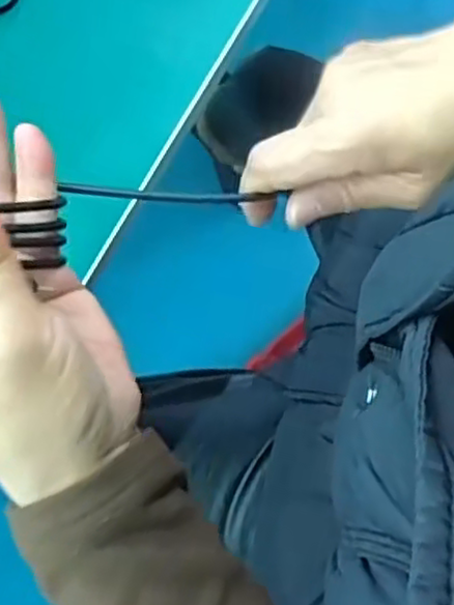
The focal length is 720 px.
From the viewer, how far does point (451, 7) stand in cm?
116.2

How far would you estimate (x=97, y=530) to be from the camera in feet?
0.804

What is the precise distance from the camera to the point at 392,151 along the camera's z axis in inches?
10.59

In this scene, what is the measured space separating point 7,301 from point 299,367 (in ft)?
0.905

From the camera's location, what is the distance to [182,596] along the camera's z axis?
0.259 metres

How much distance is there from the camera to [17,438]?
0.233 meters

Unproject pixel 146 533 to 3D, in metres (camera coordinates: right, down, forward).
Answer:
(-0.027, 0.079, 0.256)

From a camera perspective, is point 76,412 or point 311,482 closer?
point 76,412

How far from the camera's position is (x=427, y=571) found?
12.0cm

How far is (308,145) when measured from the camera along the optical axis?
274mm

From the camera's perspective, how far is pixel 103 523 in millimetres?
246

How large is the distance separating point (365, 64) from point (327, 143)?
0.038 m

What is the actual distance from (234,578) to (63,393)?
106 millimetres

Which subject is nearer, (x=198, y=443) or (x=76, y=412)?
(x=76, y=412)

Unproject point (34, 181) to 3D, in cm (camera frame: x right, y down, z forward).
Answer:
(-7.1, -4.5, 27.1)

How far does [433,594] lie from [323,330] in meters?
0.335

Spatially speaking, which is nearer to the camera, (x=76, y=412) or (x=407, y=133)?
(x=76, y=412)

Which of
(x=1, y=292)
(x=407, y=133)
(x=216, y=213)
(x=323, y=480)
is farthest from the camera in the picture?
(x=216, y=213)

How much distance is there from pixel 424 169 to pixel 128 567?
17.9 centimetres

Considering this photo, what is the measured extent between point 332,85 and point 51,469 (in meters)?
0.173

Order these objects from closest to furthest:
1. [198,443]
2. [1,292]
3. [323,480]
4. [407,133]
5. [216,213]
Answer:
[1,292], [407,133], [323,480], [198,443], [216,213]

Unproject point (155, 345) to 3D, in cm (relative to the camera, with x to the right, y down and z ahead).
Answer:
(-8.1, 4.9, 84.7)

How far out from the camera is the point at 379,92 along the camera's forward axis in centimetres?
26.9
